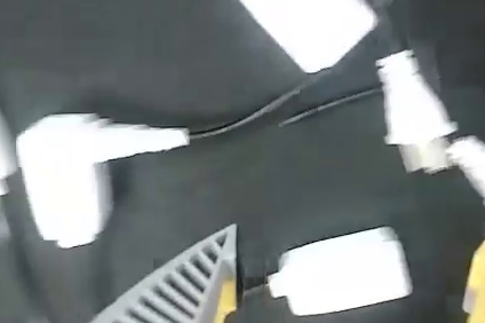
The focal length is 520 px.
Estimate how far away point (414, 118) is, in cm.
22.7
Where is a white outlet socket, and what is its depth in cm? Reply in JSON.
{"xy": [341, 274], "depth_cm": 24.2}
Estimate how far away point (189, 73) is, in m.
0.229
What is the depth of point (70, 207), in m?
0.218
